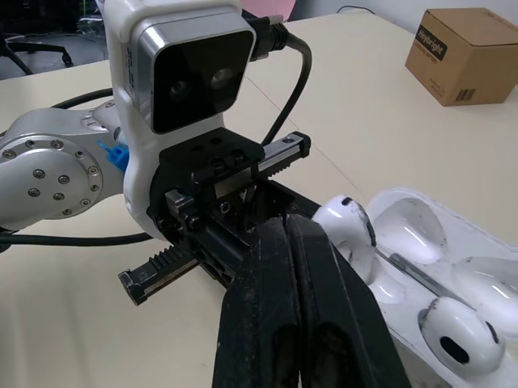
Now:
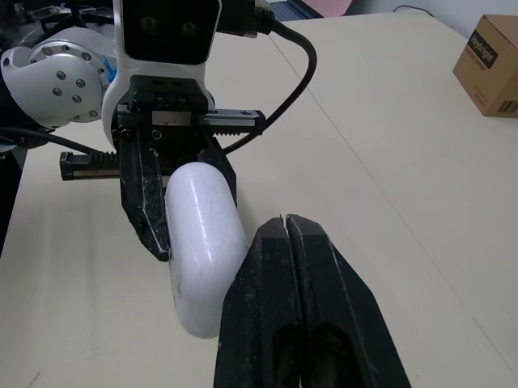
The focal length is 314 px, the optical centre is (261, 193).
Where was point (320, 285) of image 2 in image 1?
on the gripper
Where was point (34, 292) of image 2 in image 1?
out of view
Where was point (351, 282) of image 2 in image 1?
on the gripper
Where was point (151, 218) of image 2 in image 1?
on the gripper
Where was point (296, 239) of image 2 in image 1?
on the gripper
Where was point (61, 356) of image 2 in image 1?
out of view
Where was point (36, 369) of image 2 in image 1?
out of view
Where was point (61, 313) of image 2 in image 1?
out of view
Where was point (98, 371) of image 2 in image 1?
out of view
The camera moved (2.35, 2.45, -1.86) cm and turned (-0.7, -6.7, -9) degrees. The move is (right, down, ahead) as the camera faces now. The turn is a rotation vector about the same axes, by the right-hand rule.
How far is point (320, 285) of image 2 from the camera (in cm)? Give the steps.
Same point in image 1: it moves with the camera, so can't triangulate
Depth by eye ≈ 6.3 cm
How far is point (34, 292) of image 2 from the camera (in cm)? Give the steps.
Same point in image 1: out of view, so can't triangulate
Depth by eye ≈ 25.7 cm
